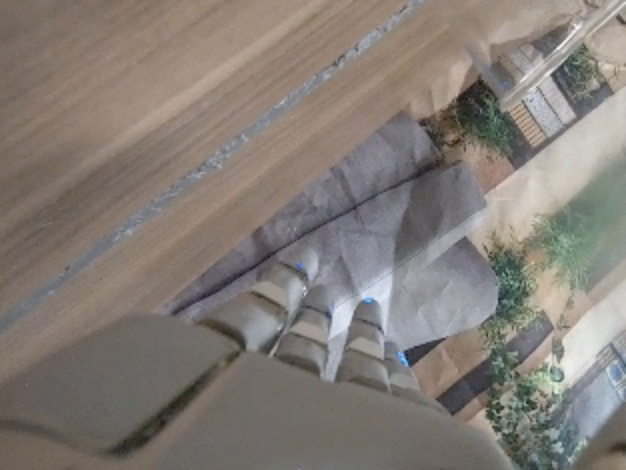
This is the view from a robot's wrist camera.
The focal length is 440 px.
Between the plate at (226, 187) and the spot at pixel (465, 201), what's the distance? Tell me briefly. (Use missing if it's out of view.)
missing
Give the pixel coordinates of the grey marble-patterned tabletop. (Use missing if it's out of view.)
missing
